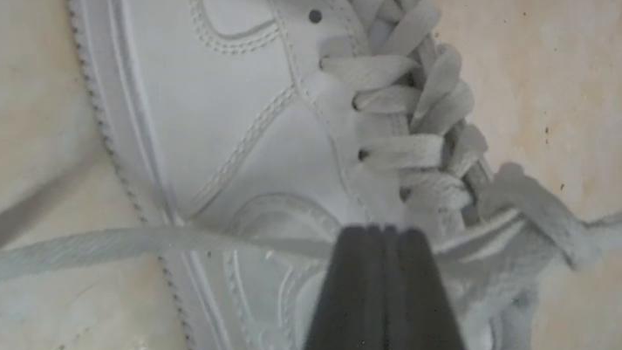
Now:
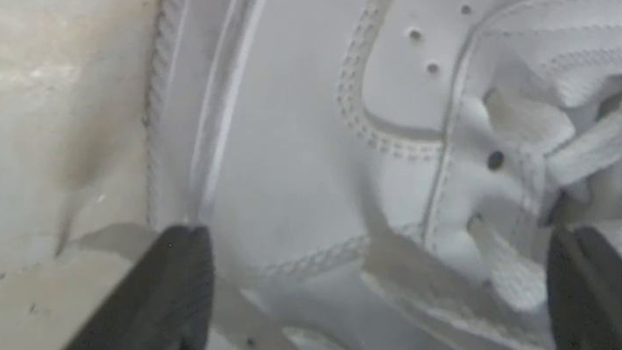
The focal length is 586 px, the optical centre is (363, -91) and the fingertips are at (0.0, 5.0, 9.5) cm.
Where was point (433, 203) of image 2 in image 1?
[292, 65]
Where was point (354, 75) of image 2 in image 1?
[201, 16]
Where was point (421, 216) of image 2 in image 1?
[290, 79]
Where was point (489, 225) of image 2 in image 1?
[335, 58]
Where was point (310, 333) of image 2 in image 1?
[259, 201]
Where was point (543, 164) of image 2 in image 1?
[348, 2]
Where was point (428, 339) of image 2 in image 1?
[336, 153]
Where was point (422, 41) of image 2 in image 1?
out of view
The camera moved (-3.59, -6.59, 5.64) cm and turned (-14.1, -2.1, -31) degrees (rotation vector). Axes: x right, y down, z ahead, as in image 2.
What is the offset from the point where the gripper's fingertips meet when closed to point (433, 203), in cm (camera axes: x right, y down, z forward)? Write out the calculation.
In image 1: (292, 65)
Lens distortion: small
Without the rotation = (292, 65) rotated by (14.1, 2.1, 31) degrees = (284, -127)
Shift in y = -127 - 203 = -330 px
Pixels from centre = -127 - (-91) = -36 px
Depth = (focal length * move down - pixels from centre * move ahead) / shift = (586 * (-6.59) - (-36) * 5.64) / (-330) = (-3861.74 - (-203.04)) / (-330) = -3658.7 / (-330) = 11.1 cm
Right of the camera ~ 1.3 cm
Down from the camera ~ 5.2 cm
From the fingertips = (right, down, depth) - fingertips = (1.3, 5.2, 11.1) - (0.0, 5.0, 9.5) = (1.3, 0.2, 1.6) cm
Is that point where the fingertips would close? maybe
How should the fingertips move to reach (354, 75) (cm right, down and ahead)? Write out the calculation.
In image 1: (201, 16)
Lens distortion: small
Without the rotation = (201, 16) rotated by (14.1, 2.1, 31) degrees = (229, -215)
Shift in y = -215 - 75 = -290 px
Pixels from centre = -215 - (-91) = -124 px
Depth = (focal length * move down - pixels from centre * move ahead) / shift = (586 * (-6.59) - (-124) * 5.64) / (-290) = (-3861.74 - (-699.36)) / (-290) = -3162.38 / (-290) = 10.9 cm
Right of the camera ~ -0.2 cm
Down from the camera ~ 2.9 cm
From the fingertips = (right, down, depth) - fingertips = (-0.2, 2.9, 10.9) - (0.0, 5.0, 9.5) = (-0.2, -2.1, 1.4) cm
Is that point where the fingertips would close? no
